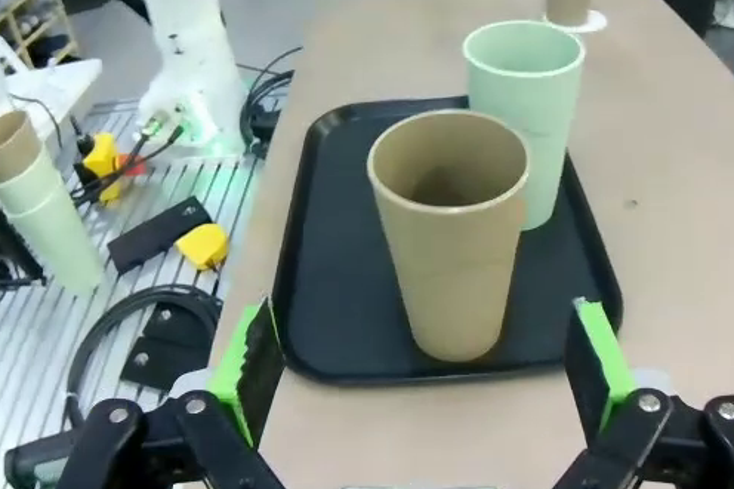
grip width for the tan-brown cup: 73 millimeters.
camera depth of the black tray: 452 millimeters.
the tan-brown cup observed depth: 252 millimeters.
